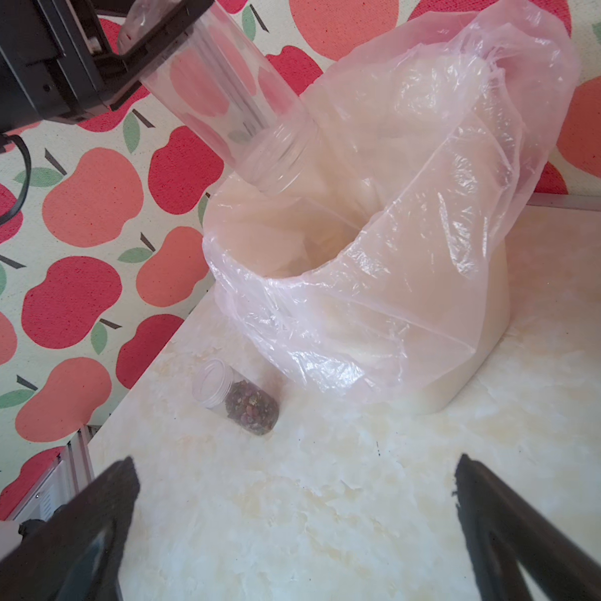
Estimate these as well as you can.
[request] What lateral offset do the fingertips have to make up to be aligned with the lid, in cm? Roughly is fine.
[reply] Looks like 10 centimetres left.
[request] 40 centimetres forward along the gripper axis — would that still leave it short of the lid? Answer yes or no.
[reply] no
